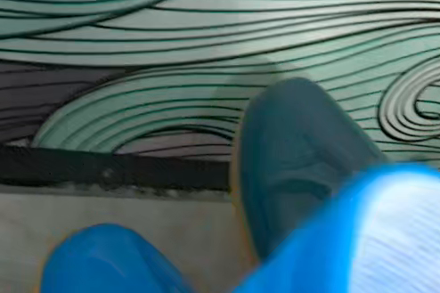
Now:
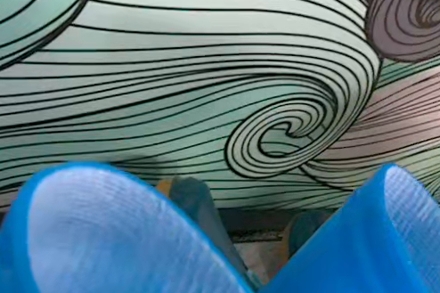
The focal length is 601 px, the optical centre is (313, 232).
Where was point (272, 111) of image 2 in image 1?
[436, 65]
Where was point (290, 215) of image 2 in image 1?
hidden
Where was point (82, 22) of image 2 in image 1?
out of view
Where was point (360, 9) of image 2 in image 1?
out of view
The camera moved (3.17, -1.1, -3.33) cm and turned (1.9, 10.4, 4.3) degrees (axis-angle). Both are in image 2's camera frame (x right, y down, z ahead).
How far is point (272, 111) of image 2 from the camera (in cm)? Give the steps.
Same point in image 1: (436, 65)
Lens distortion: small, but non-square pixels can throw off triangulation
Depth: about 46.1 cm
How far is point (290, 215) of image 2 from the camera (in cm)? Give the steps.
Same point in image 1: hidden, so can't triangulate
Depth: about 60.6 cm
